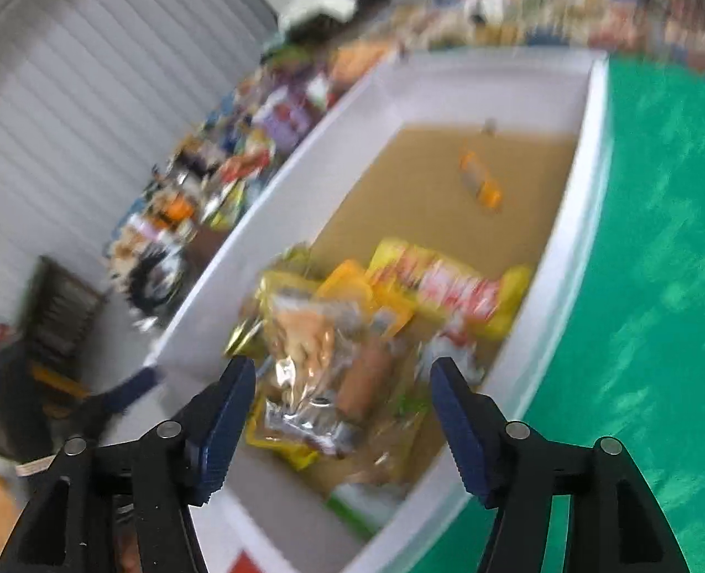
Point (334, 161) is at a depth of 41.0 cm.
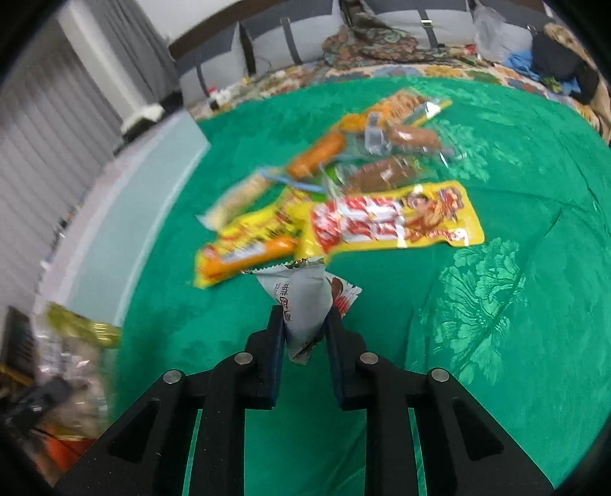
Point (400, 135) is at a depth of 19.6 cm.
